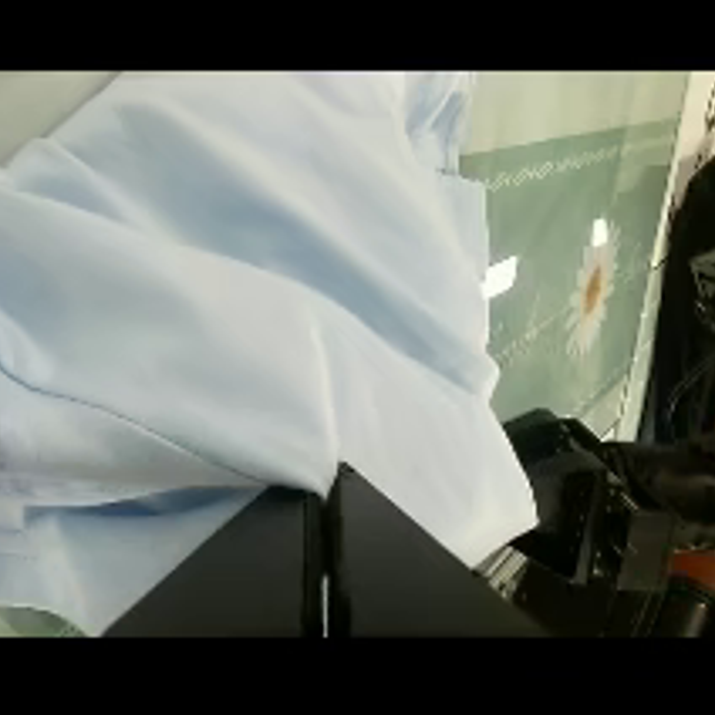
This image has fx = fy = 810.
### Quick one: depth of the spot at 11,143? No need to be exact.
Roughly 21 centimetres.

### Where along the depth axis is the spot at 548,315, counting from the camera? No need to be exact.
Approximately 58 centimetres.

### How far is the spot at 605,224 from where the picture was taken? No need to be exact.
It's about 64 centimetres away.

### Tell me the distance from the camera to the spot at 554,338. No need to be exact.
61 centimetres or so.

### How far into the scene is the spot at 699,430, counting from the camera? No need to be exact.
99 centimetres or so.

### Compute the depth of the spot at 676,244 in camera coordinates. No need to be exact.
86 centimetres.

